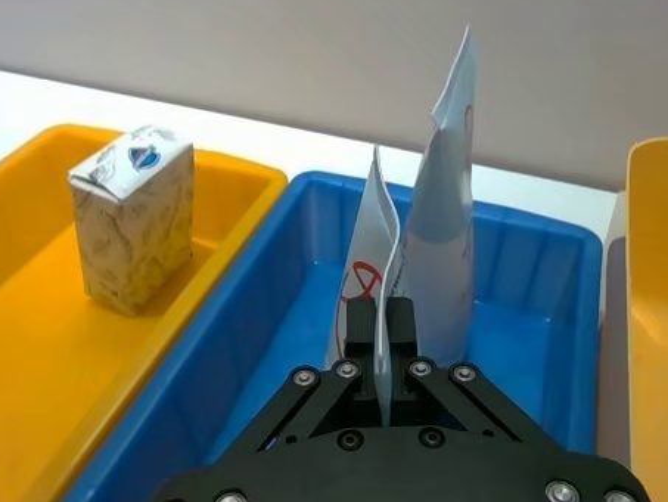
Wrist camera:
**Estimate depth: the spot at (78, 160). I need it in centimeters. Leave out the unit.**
39.3

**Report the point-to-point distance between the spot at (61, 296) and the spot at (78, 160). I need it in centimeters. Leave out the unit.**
9.3

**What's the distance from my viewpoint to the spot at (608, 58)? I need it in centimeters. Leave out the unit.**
40.6

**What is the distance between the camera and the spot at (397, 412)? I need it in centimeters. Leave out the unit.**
15.1

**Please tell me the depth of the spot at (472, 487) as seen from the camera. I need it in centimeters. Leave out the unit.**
10.6

